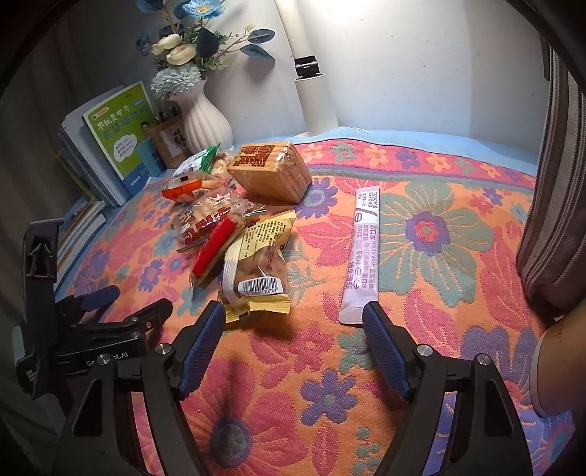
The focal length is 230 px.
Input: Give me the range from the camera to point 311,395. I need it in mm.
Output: 109
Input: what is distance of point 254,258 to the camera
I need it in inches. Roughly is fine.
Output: 6
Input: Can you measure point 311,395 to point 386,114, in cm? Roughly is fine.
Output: 40
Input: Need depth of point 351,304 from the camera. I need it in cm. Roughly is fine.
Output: 14
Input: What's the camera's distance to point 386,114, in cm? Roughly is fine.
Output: 31
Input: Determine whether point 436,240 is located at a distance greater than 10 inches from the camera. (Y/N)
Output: N
